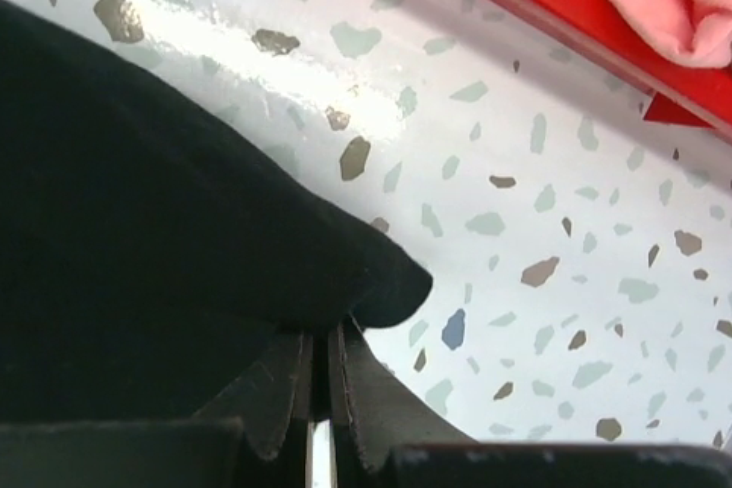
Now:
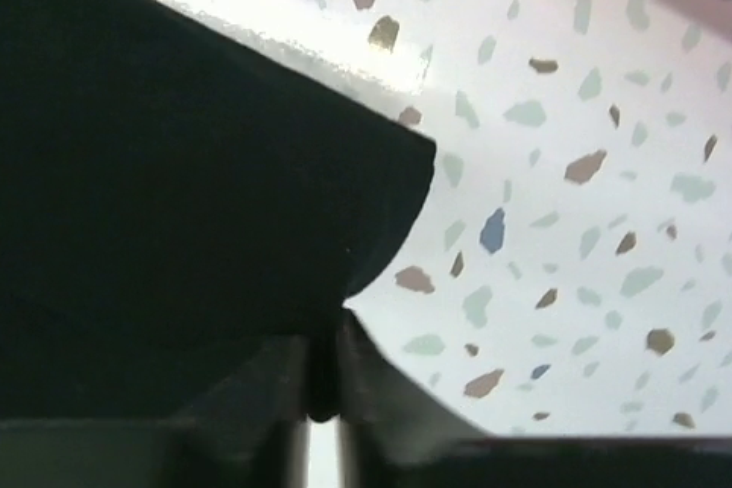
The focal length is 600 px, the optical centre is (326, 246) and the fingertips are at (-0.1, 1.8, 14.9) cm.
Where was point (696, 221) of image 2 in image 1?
[641, 319]
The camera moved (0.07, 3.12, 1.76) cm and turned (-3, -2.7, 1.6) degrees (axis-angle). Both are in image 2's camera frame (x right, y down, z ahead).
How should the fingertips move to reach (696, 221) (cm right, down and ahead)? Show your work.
Same point in image 1: (641, 319)
Lens distortion: small
Corrected for the turn = (641, 319) rotated by (3, 2.7, -1.6) degrees = (678, 279)
Parallax in y = 279 - 221 = 58 px
Pixels from centre = 279 - 246 = 33 px
Depth = (focal length * move down - pixels from centre * move ahead) / parallax = (600 * 3.12 - 33 * 1.76) / 58 = (1872 - 58.08) / 58 = 1813.92 / 58 = 31.3 cm
Right of the camera: about 19.6 cm
Down from the camera: about -1.3 cm
Offset = (right, down, depth) - fingertips = (19.6, -1.3, 31.3) - (-0.1, 1.8, 14.9) = (19.7, -3.1, 16.4) cm
Would the fingertips close on that exact spot? no
